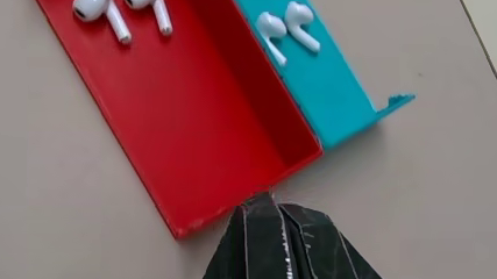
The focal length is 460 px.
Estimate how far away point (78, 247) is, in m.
0.186
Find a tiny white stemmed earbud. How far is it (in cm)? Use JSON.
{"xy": [298, 15], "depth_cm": 26.1}
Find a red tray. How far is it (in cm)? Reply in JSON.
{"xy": [210, 128], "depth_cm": 22.5}
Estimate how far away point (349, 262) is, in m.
0.071
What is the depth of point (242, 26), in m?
0.220
